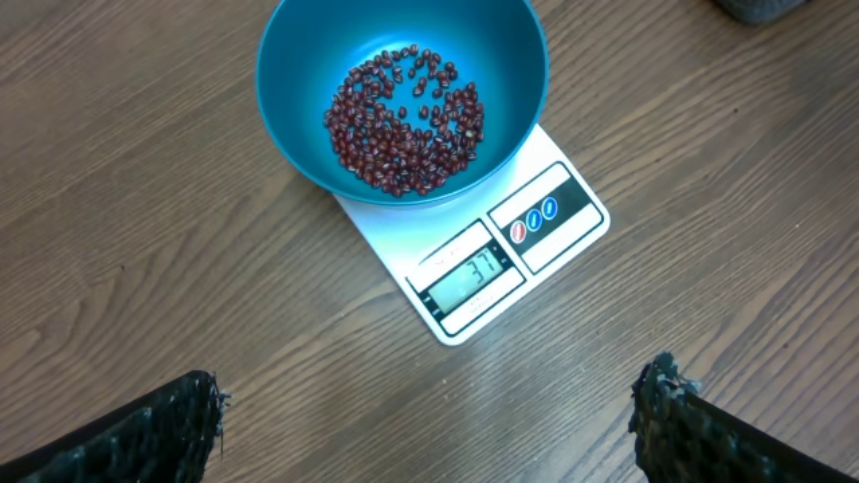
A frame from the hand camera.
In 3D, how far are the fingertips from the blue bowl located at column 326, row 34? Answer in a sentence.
I estimate 26.9 centimeters.

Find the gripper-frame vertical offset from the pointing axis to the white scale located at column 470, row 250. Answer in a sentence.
You'd move 6.8 centimeters down.

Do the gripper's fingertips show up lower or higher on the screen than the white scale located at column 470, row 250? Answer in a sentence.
The gripper's fingertips are lower in the picture.

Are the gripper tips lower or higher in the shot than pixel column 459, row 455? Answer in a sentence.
In the shot, the gripper tips appear higher than pixel column 459, row 455.

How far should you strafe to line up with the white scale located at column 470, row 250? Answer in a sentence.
That's 2.8 centimeters to the right.

